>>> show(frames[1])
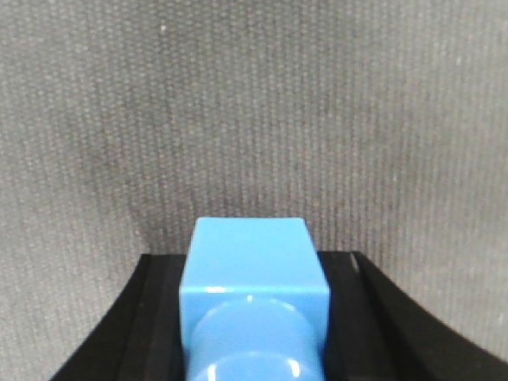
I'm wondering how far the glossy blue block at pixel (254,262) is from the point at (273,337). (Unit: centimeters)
1.7 centimeters
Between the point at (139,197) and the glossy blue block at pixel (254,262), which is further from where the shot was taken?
The point at (139,197)
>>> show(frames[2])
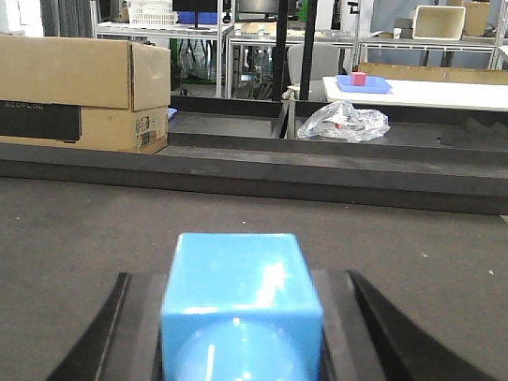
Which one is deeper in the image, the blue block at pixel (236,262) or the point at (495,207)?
The point at (495,207)
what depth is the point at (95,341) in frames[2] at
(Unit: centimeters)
9.1 centimeters
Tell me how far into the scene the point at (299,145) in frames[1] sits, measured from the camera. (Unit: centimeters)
12.7 centimeters
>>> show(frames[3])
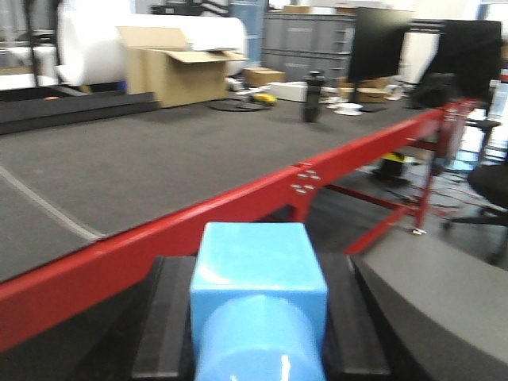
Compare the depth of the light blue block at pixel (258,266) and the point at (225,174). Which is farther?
The point at (225,174)
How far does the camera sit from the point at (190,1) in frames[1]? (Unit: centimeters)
11.3 centimeters
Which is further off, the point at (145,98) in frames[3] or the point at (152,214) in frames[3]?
The point at (145,98) in frames[3]
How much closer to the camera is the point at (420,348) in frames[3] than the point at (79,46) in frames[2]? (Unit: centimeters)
80.3 centimeters
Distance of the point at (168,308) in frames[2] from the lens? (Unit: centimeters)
9.0 centimeters
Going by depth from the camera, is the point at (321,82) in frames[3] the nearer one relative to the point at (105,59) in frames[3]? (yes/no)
Yes
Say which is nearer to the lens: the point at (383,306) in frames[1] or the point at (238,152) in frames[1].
The point at (383,306) in frames[1]
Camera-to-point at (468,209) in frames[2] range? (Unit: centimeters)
91.1 centimeters
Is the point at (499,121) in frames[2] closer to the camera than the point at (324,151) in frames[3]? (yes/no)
No
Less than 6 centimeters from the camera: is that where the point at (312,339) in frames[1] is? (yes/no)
No
